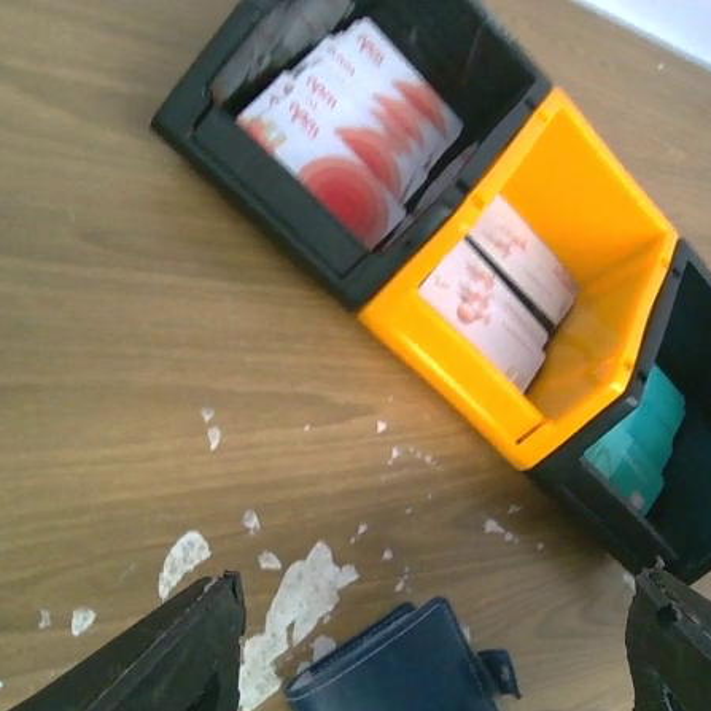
Still short of the pink card located at (503, 234) after the jaws advance 18 centimeters straight ahead?
Answer: Yes.
Q: Based on the wrist camera image, which vertical direction must the end effector shift to point directly at the card holder located at (404, 692)?
Answer: down
Suppose you drive the end effector forward by 20 centimeters. Would you still come up short of the card holder located at (404, 692)?
Answer: No.
how much to nudge the hand left or right for the card holder located at (404, 692)
(Unit: cm)
Answer: left: 1.1
Left of the end effector or right of it, where's the pink card located at (503, 234)?
Answer: right
